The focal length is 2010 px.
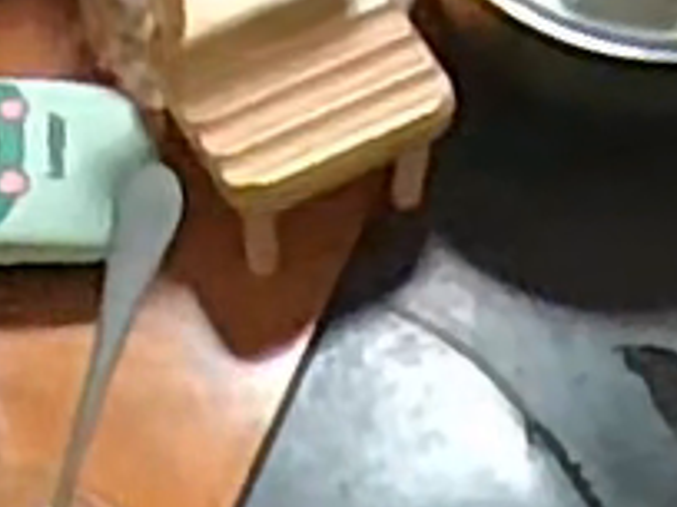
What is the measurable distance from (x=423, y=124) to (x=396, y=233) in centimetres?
5.6

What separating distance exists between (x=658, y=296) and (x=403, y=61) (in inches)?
4.61

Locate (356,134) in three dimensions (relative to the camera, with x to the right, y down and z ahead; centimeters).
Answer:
(0.6, -3.6, 60.8)

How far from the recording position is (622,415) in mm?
632

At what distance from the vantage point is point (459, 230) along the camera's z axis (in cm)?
65.9

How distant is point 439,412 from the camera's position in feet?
2.059

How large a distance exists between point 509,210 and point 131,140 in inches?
4.94

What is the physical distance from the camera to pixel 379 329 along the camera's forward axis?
0.644 metres

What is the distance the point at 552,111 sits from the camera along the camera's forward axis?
655 mm

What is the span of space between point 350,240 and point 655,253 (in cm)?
9.9

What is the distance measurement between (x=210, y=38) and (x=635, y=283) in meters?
0.159

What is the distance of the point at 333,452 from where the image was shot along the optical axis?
618mm

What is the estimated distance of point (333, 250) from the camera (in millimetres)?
649

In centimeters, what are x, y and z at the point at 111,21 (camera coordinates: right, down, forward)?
(-7.6, -7.8, 67.2)

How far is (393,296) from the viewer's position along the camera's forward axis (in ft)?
2.135

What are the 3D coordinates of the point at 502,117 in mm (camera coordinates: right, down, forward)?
(54, -45, 658)

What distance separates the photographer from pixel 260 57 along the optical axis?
2.026ft

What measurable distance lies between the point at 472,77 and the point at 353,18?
57 millimetres
